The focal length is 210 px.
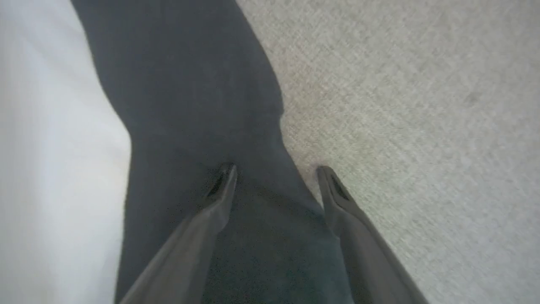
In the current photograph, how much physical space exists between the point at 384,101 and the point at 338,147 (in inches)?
1.13

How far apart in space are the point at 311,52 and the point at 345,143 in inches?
1.78

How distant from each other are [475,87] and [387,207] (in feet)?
0.233

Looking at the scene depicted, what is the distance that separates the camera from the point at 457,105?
9.4 cm

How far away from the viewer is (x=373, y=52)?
0.091 m

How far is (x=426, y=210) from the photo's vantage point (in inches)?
3.81

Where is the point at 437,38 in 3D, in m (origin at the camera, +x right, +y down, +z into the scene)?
(0.076, -0.051, 0.091)

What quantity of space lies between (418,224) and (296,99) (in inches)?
3.29

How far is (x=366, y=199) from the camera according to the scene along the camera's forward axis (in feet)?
0.326

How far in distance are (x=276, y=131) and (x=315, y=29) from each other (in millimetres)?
50

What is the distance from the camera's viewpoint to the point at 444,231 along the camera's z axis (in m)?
0.099

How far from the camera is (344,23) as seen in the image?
9.1 centimetres

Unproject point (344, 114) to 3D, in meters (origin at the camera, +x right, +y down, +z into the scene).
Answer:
(0.036, -0.017, 0.098)

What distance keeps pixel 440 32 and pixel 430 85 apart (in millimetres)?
25

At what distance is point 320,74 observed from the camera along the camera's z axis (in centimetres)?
9.6

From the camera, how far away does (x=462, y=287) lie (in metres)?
0.103

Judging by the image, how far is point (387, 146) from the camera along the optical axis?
96 millimetres

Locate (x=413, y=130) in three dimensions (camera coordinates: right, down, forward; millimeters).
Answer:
(66, -9, 93)
